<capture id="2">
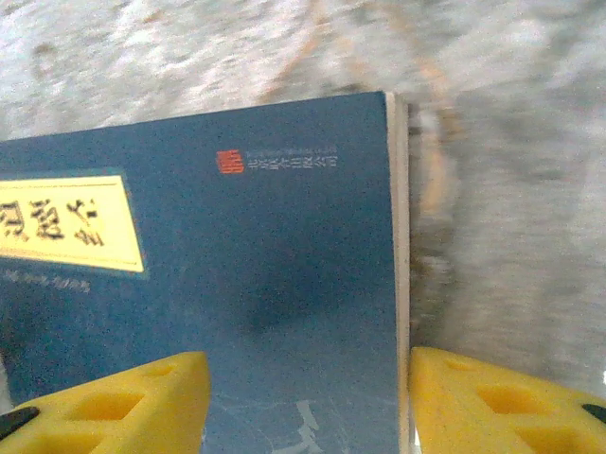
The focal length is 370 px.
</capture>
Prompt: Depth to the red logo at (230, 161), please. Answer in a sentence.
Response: Measured from the camera, the red logo at (230, 161) is 3.5 in away.

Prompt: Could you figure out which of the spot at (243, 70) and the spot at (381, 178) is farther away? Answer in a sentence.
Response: Of the spot at (243, 70) and the spot at (381, 178), the more remote from the camera is the spot at (243, 70).

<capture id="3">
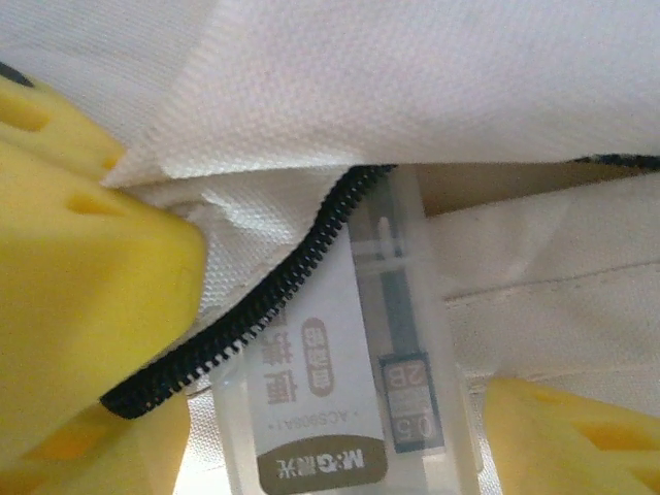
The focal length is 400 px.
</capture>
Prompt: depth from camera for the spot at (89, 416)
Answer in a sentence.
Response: The camera sees the spot at (89, 416) at a depth of 2.9 in.

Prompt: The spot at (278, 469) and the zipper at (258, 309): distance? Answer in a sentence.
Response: Measured point to point, the spot at (278, 469) and the zipper at (258, 309) are 1.3 in apart.

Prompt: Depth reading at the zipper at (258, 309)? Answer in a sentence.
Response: The zipper at (258, 309) sits 2.9 in from the camera.

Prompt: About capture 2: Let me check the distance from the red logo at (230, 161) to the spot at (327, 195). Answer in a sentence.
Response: A straight line from the red logo at (230, 161) to the spot at (327, 195) would be 1.0 in long.

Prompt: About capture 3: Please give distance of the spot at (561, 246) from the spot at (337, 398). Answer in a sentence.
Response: The spot at (337, 398) lies at a distance from the spot at (561, 246) of about 2.5 in.

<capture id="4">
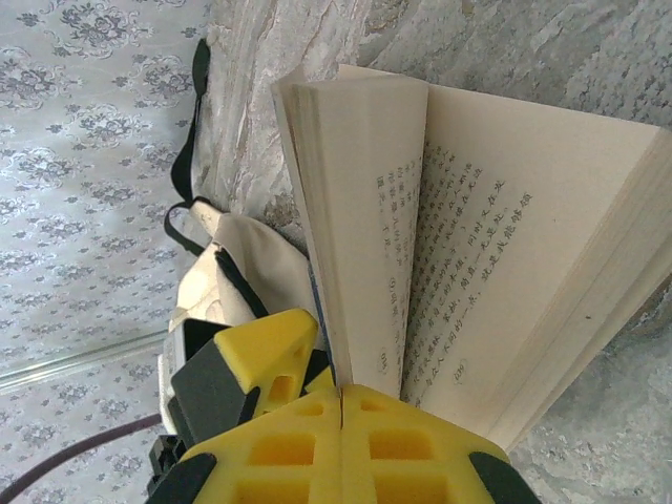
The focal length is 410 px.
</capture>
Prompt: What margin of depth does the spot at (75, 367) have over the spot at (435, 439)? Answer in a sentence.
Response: With the spot at (435, 439) set to zero depth, the spot at (75, 367) sits at 30.4 in.

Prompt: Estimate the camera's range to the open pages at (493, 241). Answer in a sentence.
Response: The open pages at (493, 241) appear at a camera distance of 5.4 in.

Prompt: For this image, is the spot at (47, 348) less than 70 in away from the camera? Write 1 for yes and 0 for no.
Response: 1

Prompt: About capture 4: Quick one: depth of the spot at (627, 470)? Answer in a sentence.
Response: Looking through the camera, the spot at (627, 470) is about 5.8 in away.

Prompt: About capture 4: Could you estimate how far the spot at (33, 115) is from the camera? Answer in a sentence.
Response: The spot at (33, 115) has a depth from the camera of 15.9 in.

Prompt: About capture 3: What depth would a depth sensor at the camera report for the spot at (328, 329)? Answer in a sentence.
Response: The image puts the spot at (328, 329) at a depth of 3.2 in.

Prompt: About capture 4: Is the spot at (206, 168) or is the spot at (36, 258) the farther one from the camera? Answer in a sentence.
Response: From the camera's viewpoint, the farther of the spot at (206, 168) and the spot at (36, 258) is the spot at (36, 258).

